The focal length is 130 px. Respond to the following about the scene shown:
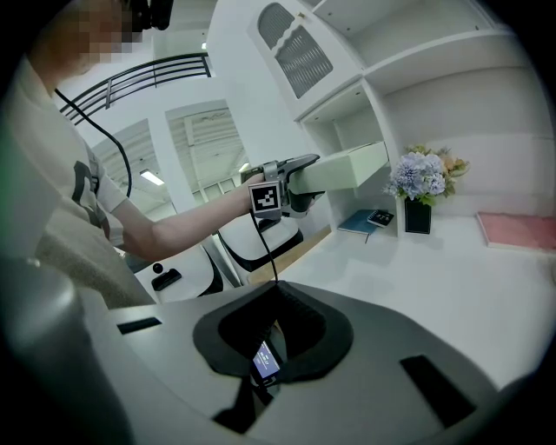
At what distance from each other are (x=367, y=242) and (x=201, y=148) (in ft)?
10.51

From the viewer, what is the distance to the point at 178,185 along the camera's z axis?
108.5 cm

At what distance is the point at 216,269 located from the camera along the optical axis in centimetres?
74.3

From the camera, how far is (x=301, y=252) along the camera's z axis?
24.84 inches

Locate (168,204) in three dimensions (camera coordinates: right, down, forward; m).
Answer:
(-4.036, -0.543, 3.901)

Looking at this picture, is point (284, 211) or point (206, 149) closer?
point (284, 211)

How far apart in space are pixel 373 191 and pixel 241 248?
0.74 m

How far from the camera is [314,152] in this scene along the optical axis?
1.497 feet

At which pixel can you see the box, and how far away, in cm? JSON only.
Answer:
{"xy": [347, 168], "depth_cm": 19.7}

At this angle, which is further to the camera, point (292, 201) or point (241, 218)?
point (241, 218)

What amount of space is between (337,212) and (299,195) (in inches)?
11.62

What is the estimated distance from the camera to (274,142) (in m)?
0.93

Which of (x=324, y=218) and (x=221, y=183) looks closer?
(x=324, y=218)

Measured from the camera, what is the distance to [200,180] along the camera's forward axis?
3819 mm

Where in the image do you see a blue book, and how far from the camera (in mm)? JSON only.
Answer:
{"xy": [360, 221], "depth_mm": 496}

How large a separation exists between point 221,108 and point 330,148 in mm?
1704

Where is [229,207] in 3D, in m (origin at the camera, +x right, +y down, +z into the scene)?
(-0.100, -0.025, 0.252)

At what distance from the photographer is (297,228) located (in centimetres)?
90.0

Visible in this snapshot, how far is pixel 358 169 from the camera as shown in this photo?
0.644 ft
